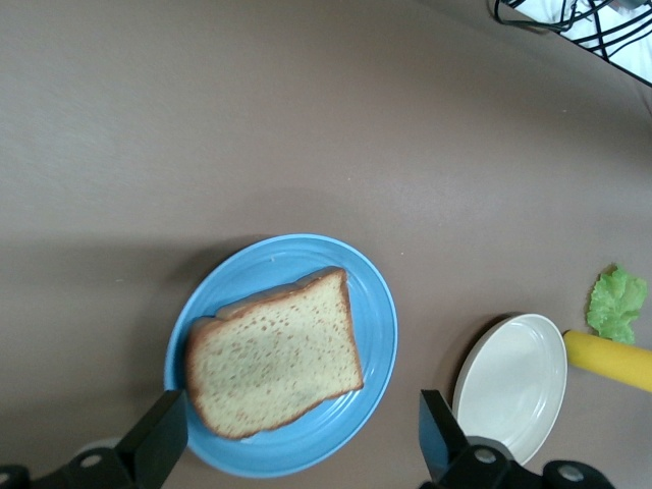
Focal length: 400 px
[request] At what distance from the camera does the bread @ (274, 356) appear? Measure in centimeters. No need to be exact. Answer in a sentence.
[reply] I'd estimate 31 centimeters.
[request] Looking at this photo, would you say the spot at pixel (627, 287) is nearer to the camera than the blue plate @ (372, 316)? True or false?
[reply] false
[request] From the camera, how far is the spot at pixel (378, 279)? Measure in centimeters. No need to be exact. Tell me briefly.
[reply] Estimated at 35 centimeters.
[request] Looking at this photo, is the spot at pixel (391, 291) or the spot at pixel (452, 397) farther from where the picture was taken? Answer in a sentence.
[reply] I'd go with the spot at pixel (452, 397).
